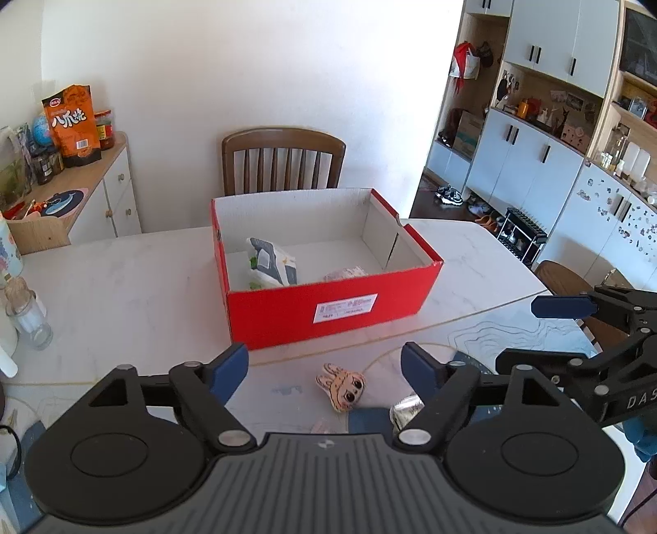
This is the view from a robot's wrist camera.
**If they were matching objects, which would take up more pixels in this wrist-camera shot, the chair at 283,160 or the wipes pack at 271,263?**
the wipes pack

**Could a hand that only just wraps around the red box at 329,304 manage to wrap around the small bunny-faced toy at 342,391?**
yes

